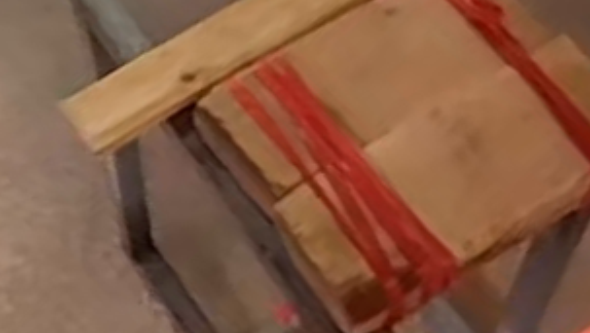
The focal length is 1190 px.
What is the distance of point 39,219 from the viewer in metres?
1.541

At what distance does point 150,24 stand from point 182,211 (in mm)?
547

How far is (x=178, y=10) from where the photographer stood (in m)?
1.942

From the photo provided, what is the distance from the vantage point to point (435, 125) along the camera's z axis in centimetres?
92.2

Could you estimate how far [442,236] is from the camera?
2.939ft

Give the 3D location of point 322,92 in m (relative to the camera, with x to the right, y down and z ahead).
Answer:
(0.022, -0.060, 0.961)

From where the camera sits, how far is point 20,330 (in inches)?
58.37

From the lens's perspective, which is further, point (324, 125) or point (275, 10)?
point (275, 10)

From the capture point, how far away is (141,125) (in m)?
1.000

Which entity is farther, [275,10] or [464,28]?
[275,10]

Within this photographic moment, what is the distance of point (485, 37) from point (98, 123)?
33.0 cm

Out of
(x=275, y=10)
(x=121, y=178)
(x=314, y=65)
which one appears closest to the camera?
(x=314, y=65)

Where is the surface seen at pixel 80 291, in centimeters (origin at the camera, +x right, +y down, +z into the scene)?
(-27.2, 15.8, 150.9)

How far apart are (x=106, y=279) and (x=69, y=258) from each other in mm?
55

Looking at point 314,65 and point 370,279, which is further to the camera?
point 314,65

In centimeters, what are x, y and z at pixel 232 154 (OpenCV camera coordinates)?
(-5.0, -0.9, 94.9)

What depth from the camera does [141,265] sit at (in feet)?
4.935

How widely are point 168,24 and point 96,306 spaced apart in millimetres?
616

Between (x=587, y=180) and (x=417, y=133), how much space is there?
13.2 centimetres

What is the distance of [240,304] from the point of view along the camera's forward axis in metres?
1.504

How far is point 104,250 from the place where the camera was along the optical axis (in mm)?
1570

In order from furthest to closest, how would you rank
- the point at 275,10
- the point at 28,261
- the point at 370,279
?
the point at 28,261 > the point at 275,10 > the point at 370,279

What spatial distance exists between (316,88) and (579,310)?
845 millimetres
